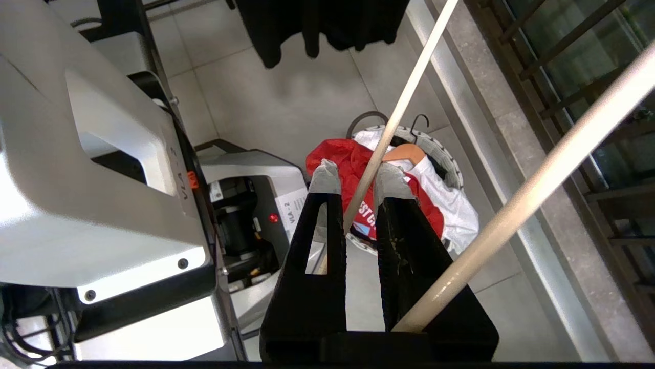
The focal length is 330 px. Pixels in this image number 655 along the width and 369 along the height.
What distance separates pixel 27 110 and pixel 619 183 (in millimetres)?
1119

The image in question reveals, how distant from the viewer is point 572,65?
0.831 metres

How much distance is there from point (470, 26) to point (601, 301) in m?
0.870

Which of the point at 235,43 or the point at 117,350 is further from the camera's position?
the point at 235,43

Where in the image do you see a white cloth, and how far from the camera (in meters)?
[455, 205], 0.859 meters

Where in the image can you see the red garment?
[337, 158]

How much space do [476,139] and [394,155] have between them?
0.429 metres

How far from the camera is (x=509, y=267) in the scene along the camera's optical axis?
1.169 metres

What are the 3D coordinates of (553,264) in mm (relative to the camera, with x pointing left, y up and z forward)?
(-687, -243, 1023)

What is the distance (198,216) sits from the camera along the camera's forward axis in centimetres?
35.6

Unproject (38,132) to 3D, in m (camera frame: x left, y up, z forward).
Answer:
(0.134, 0.024, 0.150)

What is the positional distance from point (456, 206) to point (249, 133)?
0.785 m

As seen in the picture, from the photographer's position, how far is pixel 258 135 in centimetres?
125.3

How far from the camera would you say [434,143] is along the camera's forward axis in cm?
91.5

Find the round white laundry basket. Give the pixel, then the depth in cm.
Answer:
(450,163), 90.8 cm

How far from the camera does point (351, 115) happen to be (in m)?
1.255

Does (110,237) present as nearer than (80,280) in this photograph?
Yes

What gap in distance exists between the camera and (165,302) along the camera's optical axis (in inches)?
12.52

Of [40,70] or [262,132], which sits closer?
[40,70]

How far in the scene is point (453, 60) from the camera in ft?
3.720
